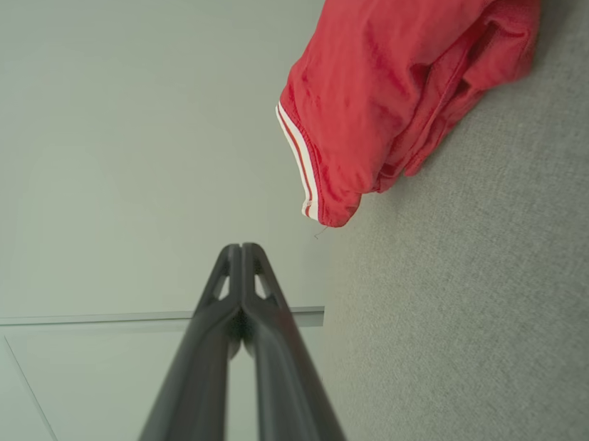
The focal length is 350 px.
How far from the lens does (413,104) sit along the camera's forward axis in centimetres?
17.9

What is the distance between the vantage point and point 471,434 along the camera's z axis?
19.7cm

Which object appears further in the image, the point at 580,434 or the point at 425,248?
the point at 425,248

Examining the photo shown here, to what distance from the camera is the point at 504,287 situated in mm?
169

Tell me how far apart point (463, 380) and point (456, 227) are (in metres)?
0.080

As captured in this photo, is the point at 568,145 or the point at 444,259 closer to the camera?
the point at 568,145

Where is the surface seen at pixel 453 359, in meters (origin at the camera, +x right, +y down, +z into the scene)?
(0.083, 0.074, 0.203)

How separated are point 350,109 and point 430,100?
0.126ft

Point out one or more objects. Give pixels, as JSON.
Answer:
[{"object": "garment", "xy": [401, 70]}]

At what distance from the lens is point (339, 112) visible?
205 millimetres

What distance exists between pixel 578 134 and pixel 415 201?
91 mm

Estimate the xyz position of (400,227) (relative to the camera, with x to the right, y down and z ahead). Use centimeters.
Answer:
(6.5, 0.5, 23.5)

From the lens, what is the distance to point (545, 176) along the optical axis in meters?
0.147

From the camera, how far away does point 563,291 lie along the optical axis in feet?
0.479

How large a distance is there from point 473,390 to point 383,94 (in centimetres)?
15.4

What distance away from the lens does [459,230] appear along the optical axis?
0.189 m

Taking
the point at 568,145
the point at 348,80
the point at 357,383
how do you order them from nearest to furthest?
1. the point at 568,145
2. the point at 348,80
3. the point at 357,383

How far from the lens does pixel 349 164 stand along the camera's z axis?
22.1cm
